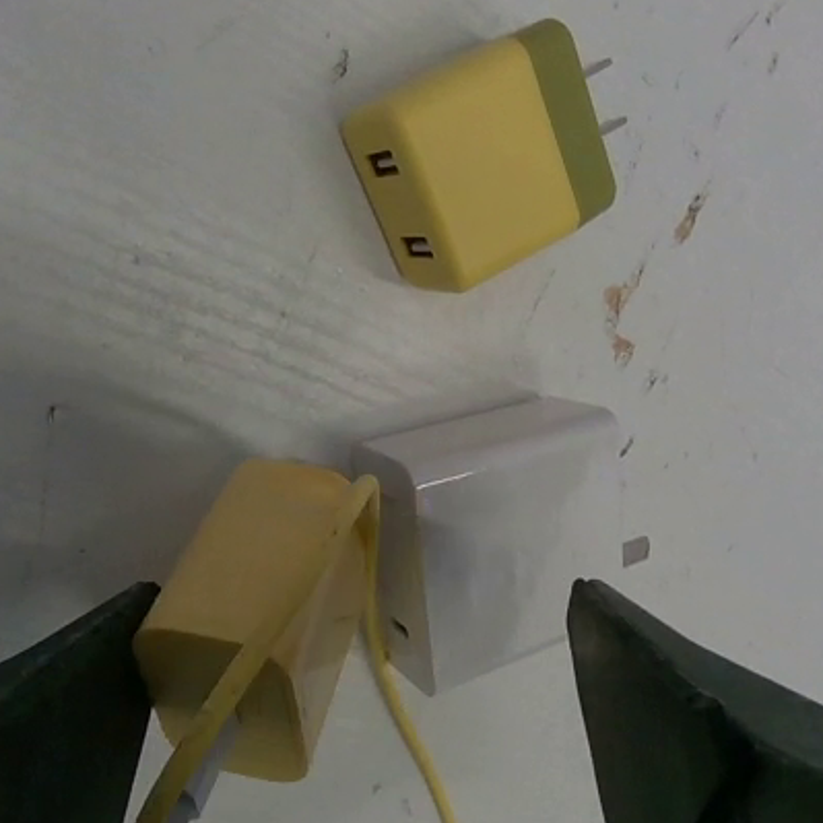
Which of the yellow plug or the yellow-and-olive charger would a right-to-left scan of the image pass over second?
the yellow plug
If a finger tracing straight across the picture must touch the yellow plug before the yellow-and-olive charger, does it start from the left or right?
left
